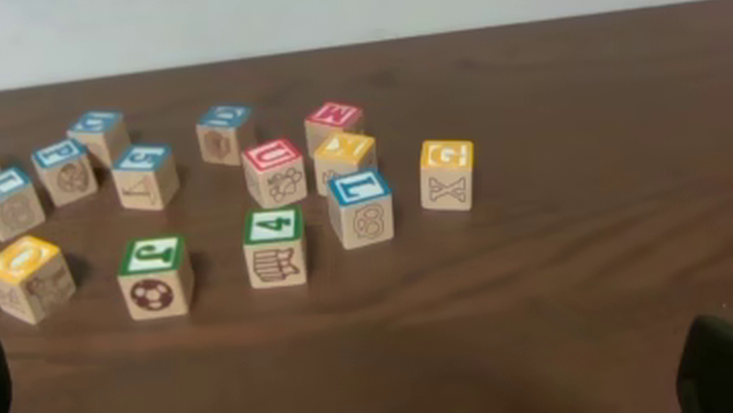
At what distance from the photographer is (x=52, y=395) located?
0.310 m

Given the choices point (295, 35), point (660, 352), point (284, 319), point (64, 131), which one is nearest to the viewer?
point (660, 352)

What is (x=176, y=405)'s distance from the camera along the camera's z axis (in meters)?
0.303

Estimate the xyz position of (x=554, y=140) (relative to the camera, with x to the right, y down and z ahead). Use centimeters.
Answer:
(12.9, -4.6, 46.0)

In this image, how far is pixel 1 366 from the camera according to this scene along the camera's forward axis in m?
0.089

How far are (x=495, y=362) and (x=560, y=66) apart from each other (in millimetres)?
320

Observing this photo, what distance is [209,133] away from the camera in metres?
0.447

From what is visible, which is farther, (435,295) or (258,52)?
(258,52)

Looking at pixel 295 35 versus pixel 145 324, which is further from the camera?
pixel 295 35

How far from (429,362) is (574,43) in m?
0.381

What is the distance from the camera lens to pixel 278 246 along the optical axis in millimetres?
344

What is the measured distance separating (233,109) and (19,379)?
0.218 meters

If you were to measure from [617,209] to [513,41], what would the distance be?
0.251 meters

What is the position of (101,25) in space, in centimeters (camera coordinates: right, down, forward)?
(-23.9, -16.2, 57.2)

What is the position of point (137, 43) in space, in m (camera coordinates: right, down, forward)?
(-0.210, -0.148, 0.586)

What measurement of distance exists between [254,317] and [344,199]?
79 mm

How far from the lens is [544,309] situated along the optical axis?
13.21 inches

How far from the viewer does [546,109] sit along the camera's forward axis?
49.5 cm

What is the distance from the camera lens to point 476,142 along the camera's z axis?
1.523 feet

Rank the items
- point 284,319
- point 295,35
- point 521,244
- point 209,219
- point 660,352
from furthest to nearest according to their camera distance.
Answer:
point 295,35, point 209,219, point 521,244, point 284,319, point 660,352

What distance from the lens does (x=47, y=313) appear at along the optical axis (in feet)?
1.150

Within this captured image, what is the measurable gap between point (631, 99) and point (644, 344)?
243 mm
